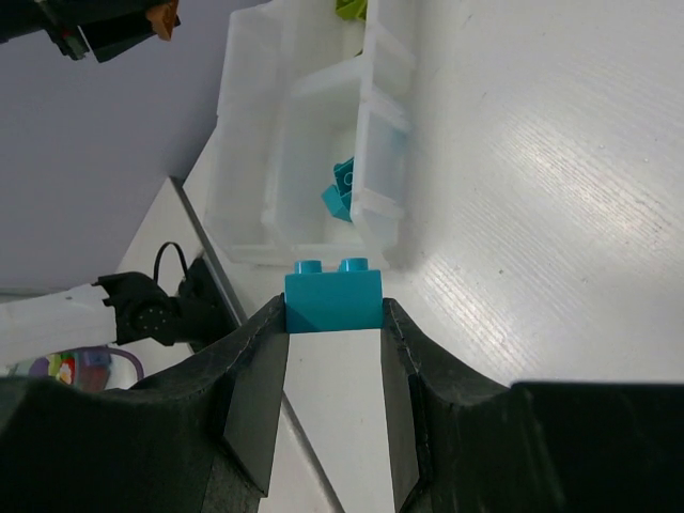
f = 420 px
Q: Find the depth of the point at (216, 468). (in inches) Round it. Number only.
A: 3
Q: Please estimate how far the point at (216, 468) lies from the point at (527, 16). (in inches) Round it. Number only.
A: 16
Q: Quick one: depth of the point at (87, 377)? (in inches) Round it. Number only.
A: 30
